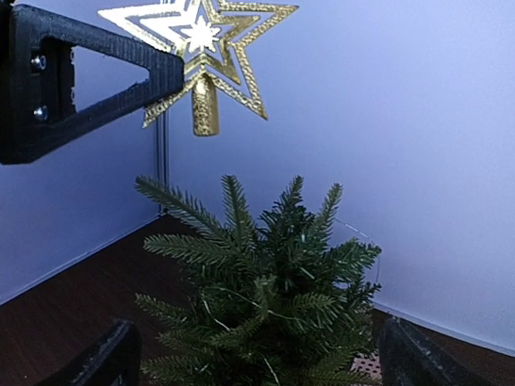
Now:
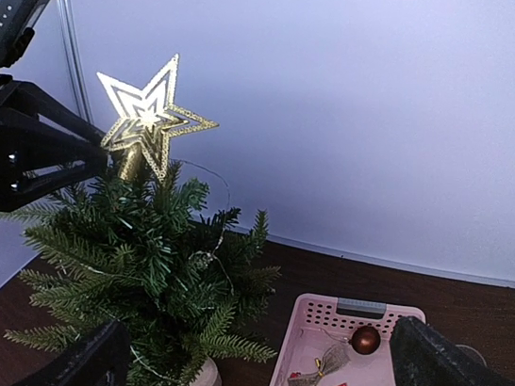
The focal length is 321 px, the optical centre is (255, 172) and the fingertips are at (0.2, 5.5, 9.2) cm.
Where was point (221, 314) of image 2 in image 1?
[340, 352]
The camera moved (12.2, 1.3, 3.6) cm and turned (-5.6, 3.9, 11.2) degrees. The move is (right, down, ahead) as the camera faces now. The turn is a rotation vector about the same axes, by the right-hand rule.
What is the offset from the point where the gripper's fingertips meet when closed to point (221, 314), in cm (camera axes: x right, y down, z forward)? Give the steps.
Same point in image 1: (340, 352)
Lens distortion: too large to triangulate
Estimated depth ≈ 24.6 cm
Right of the camera ≈ -2.8 cm
Down from the camera ≈ 11.8 cm
From the fingertips = (right, down, depth) − fingertips = (-2.8, 11.8, 24.6) − (0.2, 5.5, 9.2) = (-3.0, 6.3, 15.4) cm
Between the fingers? no
